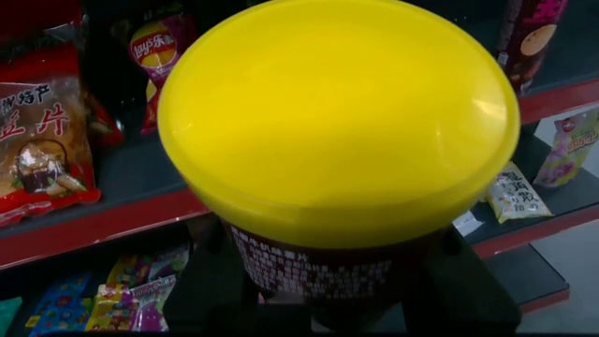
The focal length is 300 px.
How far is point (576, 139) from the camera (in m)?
0.73
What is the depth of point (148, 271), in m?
0.77
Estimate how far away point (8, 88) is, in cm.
43.3
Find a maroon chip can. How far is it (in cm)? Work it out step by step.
Position in the image: (533, 15)
Endpoints: (502, 30), (546, 48)
Apparent size = √((546 - 502)² + (48 - 30)²) = 48 px
True size ≈ 6.4 cm
Depth = focal length · true size / apparent size = 300 · 6.4 / 48 = 40.0 cm
